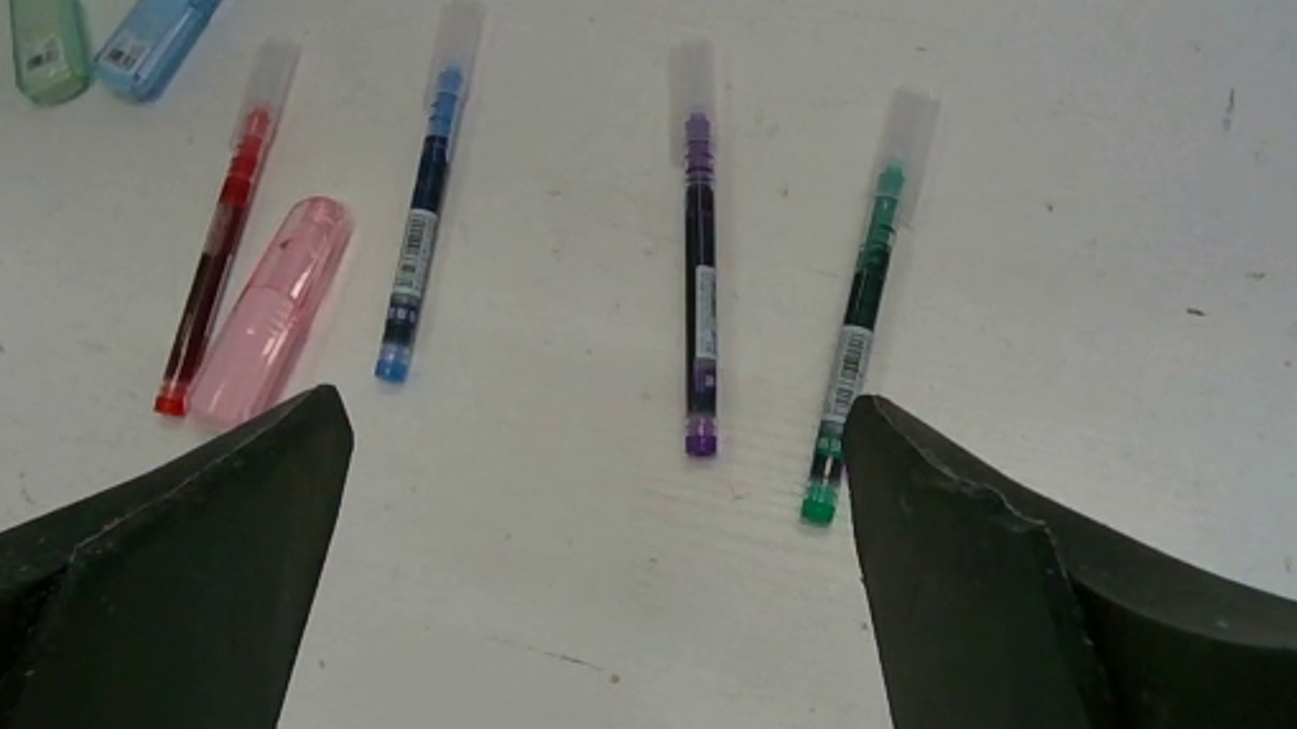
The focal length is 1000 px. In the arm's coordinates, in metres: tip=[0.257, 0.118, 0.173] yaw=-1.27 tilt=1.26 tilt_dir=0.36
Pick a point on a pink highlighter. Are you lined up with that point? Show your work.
Pink highlighter: at (273, 312)
Going straight down, the gripper lands at: (704, 552)
Error right in the image: about -0.140 m
Error up in the image: about 0.078 m
Image right, in the arm's axes = (cos(yaw), sin(yaw)) = (cos(-1.27), sin(-1.27)) = (0.296, -0.955)
Image up, in the arm's axes = (-sin(yaw), cos(yaw)) = (0.955, 0.296)
Move = error right * image right + error up * image up = -0.140 * (0.296, -0.955) + 0.078 * (0.955, 0.296) = (0.033, 0.157) m
Target = tip + move = (0.257, 0.118) + (0.033, 0.157) = (0.290, 0.275) m
Distance to move = sqrt(0.033^2 + 0.157^2) = 0.160 m
Lined up (within 0.02 m)? 0.160 >= 0.02, so no
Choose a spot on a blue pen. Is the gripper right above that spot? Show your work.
Blue pen: at (424, 228)
Going straight down, the gripper lands at: (704, 552)
Error right in the image: about -0.091 m
Error up in the image: about 0.107 m
Image right, in the arm's axes = (cos(yaw), sin(yaw)) = (cos(-1.27), sin(-1.27)) = (0.296, -0.955)
Image up, in the arm's axes = (-sin(yaw), cos(yaw)) = (0.955, 0.296)
Move = error right * image right + error up * image up = -0.091 * (0.296, -0.955) + 0.107 * (0.955, 0.296) = (0.075, 0.119) m
Target = tip + move = (0.257, 0.118) + (0.075, 0.119) = (0.332, 0.237) m
Distance to move = sqrt(0.075^2 + 0.119^2) = 0.141 m
Lined up (within 0.02 m)? 0.141 >= 0.02, so no
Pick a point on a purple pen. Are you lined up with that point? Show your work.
Purple pen: at (699, 276)
Going straight down, the gripper lands at: (704, 552)
Error right in the image: about 0.001 m
Error up in the image: about 0.084 m
Image right, in the arm's axes = (cos(yaw), sin(yaw)) = (cos(-1.27), sin(-1.27)) = (0.296, -0.955)
Image up, in the arm's axes = (-sin(yaw), cos(yaw)) = (0.955, 0.296)
Move = error right * image right + error up * image up = 0.001 * (0.296, -0.955) + 0.084 * (0.955, 0.296) = (0.081, 0.024) m
Target = tip + move = (0.257, 0.118) + (0.081, 0.024) = (0.338, 0.142) m
Distance to move = sqrt(0.081^2 + 0.024^2) = 0.084 m
Lined up (within 0.02 m)? 0.084 >= 0.02, so no
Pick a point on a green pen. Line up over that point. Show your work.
Green pen: at (862, 322)
Going straight down, the gripper lands at: (704, 552)
Error right in the image: about 0.050 m
Error up in the image: about 0.067 m
Image right, in the arm's axes = (cos(yaw), sin(yaw)) = (cos(-1.27), sin(-1.27)) = (0.296, -0.955)
Image up, in the arm's axes = (-sin(yaw), cos(yaw)) = (0.955, 0.296)
Move = error right * image right + error up * image up = 0.050 * (0.296, -0.955) + 0.067 * (0.955, 0.296) = (0.079, -0.028) m
Target = tip + move = (0.257, 0.118) + (0.079, -0.028) = (0.336, 0.090) m
Distance to move = sqrt(0.079^2 + (-0.028)^2) = 0.084 m
Lined up before moving (within 0.02 m)? 0.084 >= 0.02, so no
